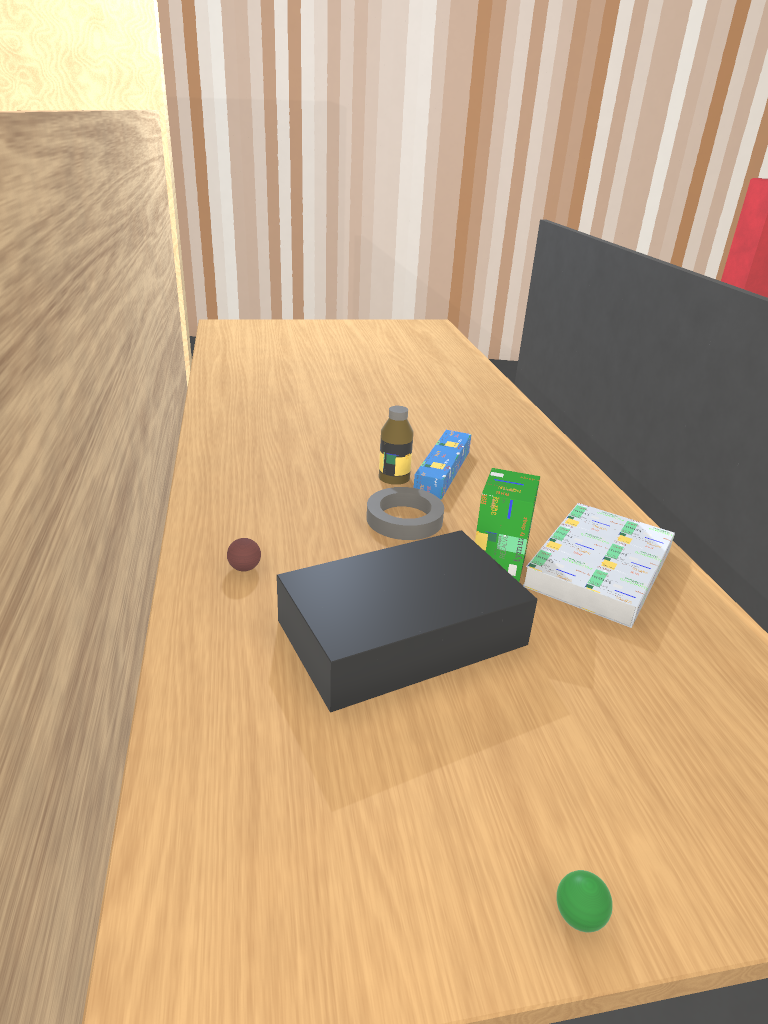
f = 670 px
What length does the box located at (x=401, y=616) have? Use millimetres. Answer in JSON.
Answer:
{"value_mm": 254}
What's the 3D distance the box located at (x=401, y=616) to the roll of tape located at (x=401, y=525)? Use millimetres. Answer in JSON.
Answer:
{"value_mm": 256}
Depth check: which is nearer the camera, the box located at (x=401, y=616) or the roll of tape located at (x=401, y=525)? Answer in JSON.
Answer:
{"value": "box"}
